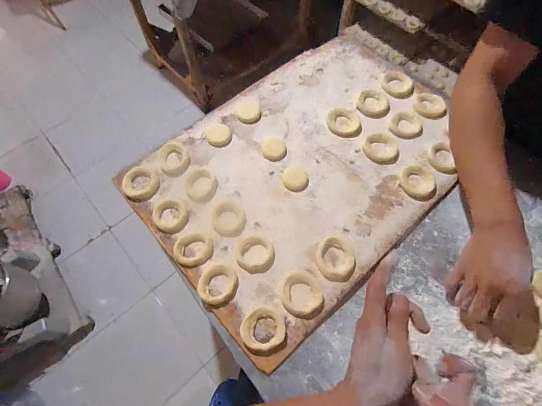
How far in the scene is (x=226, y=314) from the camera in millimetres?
434

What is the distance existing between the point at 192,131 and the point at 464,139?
0.476 metres

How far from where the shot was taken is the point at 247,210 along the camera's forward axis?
50.2 cm

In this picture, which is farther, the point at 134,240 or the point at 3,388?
the point at 134,240

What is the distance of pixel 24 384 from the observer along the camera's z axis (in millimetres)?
1112

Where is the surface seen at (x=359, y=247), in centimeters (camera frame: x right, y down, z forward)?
(14.3, 7.2, 47.2)

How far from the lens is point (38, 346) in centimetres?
114.0

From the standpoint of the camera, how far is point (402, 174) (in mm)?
534

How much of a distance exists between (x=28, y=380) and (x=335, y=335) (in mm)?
1324

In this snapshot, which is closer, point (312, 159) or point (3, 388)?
point (312, 159)

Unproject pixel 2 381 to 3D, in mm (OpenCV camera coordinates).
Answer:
(-971, 645, 1059)

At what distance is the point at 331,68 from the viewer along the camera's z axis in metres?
0.644

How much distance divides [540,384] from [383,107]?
0.499 meters

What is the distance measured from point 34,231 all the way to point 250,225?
146.9 centimetres

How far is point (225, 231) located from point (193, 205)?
0.250ft

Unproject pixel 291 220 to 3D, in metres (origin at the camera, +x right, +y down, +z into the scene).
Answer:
(0.034, 0.029, 0.493)

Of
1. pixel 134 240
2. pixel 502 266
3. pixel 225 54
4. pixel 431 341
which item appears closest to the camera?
pixel 502 266

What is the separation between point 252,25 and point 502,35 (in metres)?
1.545

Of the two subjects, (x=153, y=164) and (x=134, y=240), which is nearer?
(x=153, y=164)

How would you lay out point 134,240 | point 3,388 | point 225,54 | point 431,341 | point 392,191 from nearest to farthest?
point 431,341, point 392,191, point 3,388, point 134,240, point 225,54

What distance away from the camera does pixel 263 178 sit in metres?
0.532

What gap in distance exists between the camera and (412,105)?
602 millimetres

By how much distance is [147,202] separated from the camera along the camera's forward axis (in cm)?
51.7
